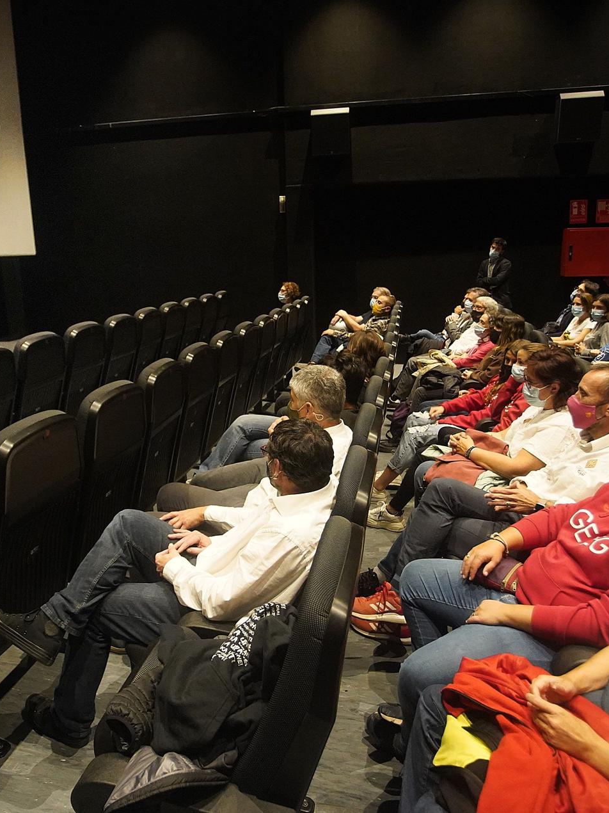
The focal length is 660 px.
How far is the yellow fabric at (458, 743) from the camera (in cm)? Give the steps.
Edge pixels: (434, 755), (491, 755)
True size ≈ 10.8 cm
Size in the image = 491 - 434 = 57 px
Distance = focal length · true size / size in the image = 660 · 10.8 / 57 = 125.1 cm
